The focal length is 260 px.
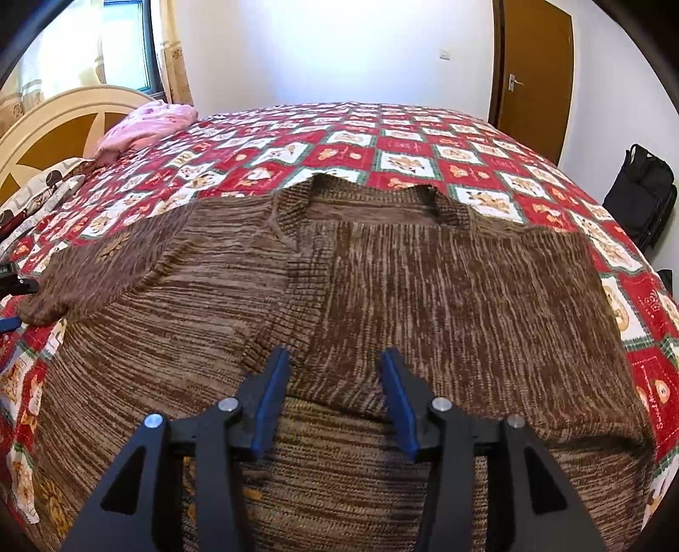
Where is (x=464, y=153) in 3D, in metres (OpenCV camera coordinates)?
(0.239, -0.247, 0.381)

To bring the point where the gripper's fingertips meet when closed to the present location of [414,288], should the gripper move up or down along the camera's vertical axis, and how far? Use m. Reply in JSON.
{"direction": "up", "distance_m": 0.037}

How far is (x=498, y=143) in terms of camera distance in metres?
0.47

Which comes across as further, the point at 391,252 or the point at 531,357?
the point at 391,252

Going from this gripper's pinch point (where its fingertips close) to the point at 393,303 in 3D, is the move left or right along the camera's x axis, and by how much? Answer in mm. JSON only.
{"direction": "right", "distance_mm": 33}

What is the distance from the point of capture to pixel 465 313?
5.25 inches

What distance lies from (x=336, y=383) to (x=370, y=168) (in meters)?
0.29

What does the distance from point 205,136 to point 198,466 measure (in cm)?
90.3

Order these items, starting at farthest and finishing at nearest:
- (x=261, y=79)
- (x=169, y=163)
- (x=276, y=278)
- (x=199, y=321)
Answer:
1. (x=261, y=79)
2. (x=169, y=163)
3. (x=276, y=278)
4. (x=199, y=321)

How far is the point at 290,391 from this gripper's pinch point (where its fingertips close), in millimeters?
28

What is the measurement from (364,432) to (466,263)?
127 millimetres

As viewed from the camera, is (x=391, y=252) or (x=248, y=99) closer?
(x=391, y=252)

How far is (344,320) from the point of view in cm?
14.0

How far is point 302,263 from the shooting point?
17.5 centimetres

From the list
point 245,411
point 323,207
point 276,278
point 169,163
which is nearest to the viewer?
point 245,411

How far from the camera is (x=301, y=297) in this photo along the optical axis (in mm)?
154

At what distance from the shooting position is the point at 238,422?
70 mm

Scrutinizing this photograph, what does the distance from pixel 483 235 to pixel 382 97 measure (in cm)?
214.8

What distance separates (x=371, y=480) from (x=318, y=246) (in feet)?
0.50

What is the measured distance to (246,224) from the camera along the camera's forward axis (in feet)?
0.69

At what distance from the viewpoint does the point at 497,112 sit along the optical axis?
149.1 cm

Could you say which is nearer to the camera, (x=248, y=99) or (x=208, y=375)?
(x=208, y=375)

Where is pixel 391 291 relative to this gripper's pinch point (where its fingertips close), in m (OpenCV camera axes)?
(0.033, -0.036, 0.021)

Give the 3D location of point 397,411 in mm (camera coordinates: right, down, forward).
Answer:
(24, 43, 84)

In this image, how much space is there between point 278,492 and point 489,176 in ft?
1.39

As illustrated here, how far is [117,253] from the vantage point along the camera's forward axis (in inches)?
8.08

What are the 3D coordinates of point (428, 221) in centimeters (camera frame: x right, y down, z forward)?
(8.4, -5.9, 21.0)
